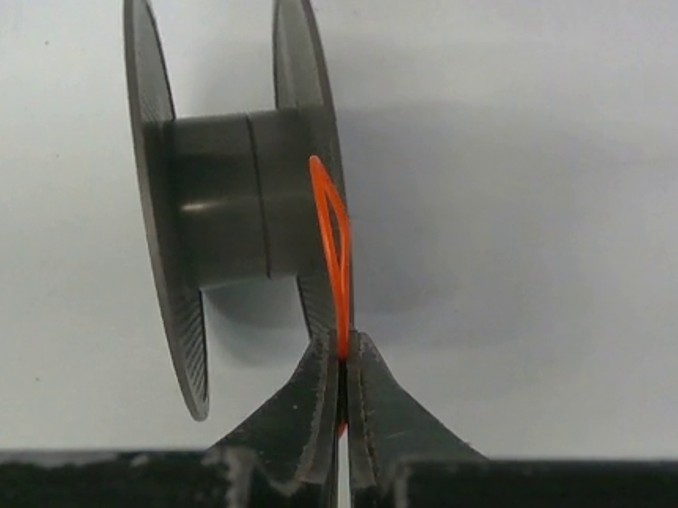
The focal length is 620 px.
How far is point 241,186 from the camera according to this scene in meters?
0.276

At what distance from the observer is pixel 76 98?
40.5 centimetres

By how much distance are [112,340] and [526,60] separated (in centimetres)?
34.7

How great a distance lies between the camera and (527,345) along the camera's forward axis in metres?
0.405

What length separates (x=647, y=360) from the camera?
414mm

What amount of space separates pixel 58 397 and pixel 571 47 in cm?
42.8

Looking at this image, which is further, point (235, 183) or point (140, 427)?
point (140, 427)

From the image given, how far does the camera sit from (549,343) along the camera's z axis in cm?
40.7

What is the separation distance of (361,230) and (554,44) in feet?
0.688

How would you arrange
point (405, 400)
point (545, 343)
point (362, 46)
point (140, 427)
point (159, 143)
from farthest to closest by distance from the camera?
point (362, 46) > point (545, 343) > point (140, 427) > point (159, 143) > point (405, 400)

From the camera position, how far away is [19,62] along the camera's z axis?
40.6 cm

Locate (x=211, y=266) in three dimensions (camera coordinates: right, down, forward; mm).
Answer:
(-58, 6, 283)

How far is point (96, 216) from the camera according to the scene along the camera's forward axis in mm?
389

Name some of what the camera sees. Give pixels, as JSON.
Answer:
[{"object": "thin red cable", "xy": [329, 249]}]

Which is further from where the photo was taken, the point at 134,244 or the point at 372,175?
the point at 372,175

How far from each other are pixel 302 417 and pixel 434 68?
39.2cm

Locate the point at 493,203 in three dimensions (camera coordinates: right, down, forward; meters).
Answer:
(0.107, -0.035, 0.425)

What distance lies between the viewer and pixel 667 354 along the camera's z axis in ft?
1.368
